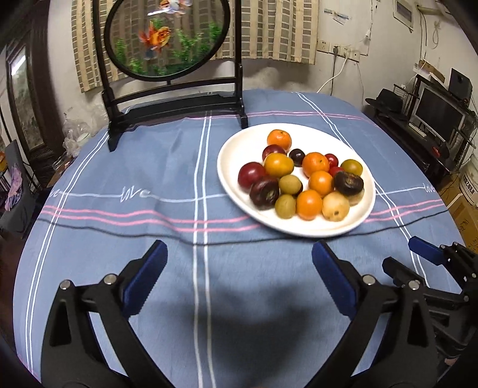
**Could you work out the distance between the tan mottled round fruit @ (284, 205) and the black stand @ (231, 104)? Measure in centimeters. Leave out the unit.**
32.8

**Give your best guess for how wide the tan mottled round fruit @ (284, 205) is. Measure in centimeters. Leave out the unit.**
2.6

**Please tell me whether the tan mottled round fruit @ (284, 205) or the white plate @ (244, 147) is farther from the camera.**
white plate

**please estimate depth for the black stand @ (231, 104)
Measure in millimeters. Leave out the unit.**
430

